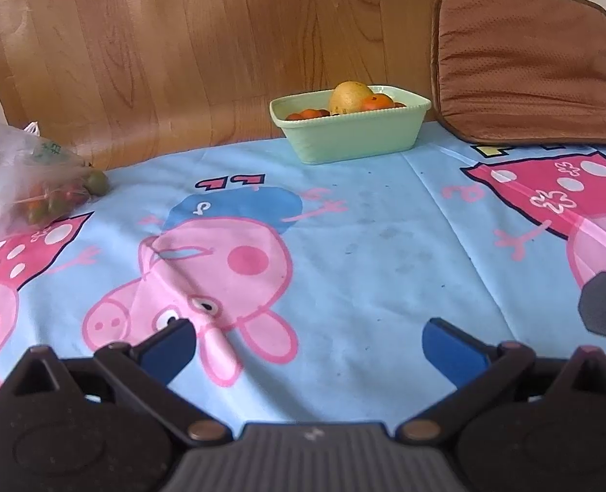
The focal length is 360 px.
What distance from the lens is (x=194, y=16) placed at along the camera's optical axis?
16.00 inches

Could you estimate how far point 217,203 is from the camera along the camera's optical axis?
0.329 metres

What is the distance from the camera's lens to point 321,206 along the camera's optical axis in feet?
0.980

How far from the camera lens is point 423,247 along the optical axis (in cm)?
23.6

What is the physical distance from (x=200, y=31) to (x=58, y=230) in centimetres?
31.6

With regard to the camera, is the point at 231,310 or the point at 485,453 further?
the point at 231,310

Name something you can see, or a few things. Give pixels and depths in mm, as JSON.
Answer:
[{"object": "yellow pear", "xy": [349, 96], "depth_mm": 406}, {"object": "brown seat cushion", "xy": [529, 65], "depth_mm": 421}, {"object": "light green basket", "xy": [356, 138], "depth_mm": 352}]

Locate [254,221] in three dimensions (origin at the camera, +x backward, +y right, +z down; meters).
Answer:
(-0.296, -0.040, -0.020)

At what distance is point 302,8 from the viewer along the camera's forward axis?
405mm

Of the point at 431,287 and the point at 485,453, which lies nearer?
the point at 485,453

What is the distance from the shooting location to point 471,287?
200mm

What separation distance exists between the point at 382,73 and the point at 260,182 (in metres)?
0.266

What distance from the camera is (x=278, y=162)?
389 millimetres

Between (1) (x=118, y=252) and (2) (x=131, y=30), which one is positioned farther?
(2) (x=131, y=30)

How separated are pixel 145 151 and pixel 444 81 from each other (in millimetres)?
453

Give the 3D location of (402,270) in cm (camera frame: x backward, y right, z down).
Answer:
(-22.2, 6.2, 1.6)

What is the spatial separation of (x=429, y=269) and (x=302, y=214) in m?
0.116

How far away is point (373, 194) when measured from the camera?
30.2cm
